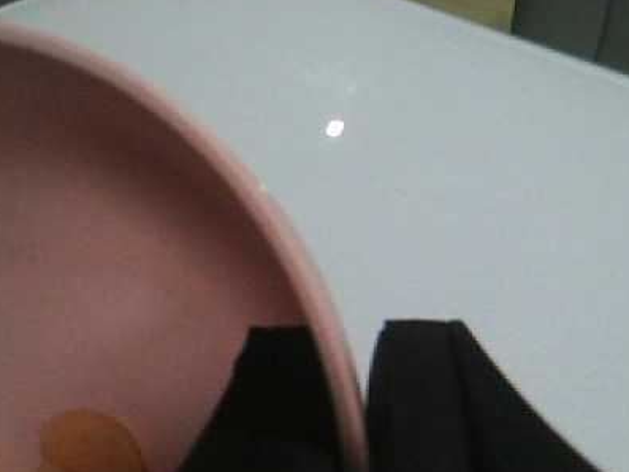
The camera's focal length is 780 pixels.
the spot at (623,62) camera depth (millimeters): 1020
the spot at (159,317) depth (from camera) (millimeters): 158
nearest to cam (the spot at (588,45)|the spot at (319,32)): spot at (319,32)
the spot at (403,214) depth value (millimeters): 466
